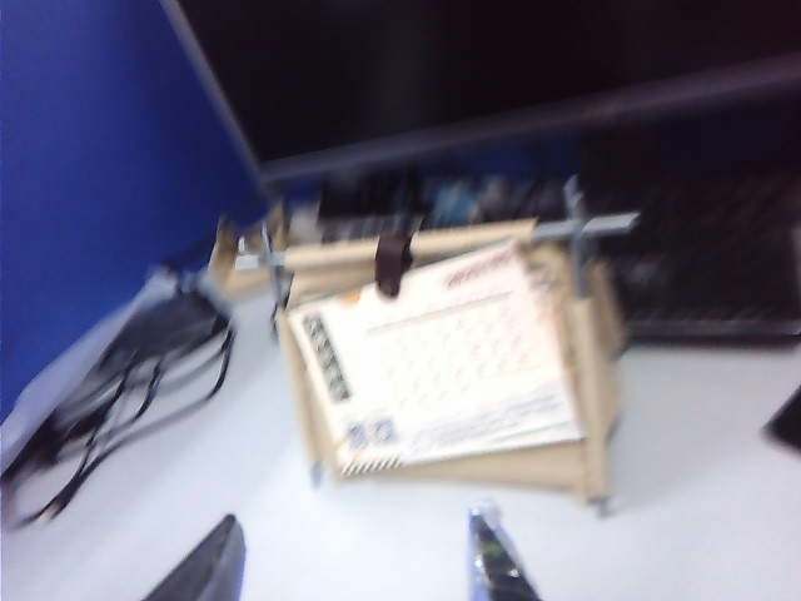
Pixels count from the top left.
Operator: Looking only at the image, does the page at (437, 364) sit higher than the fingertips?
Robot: Yes.
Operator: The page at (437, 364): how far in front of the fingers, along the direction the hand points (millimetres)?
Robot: About 199 mm.
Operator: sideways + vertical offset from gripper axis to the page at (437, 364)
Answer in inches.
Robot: 0.9 in to the right, 4.9 in down.
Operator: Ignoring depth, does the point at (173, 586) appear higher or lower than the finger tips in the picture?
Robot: Lower.
